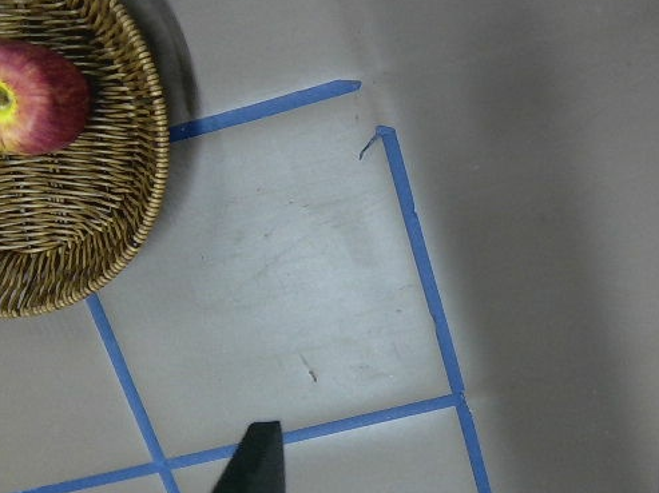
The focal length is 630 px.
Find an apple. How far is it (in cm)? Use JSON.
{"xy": [32, 92], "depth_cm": 33.8}
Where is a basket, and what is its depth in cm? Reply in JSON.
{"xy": [67, 215], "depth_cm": 41.8}
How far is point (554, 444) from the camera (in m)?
0.461
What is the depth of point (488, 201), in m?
0.414
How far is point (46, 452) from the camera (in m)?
0.477
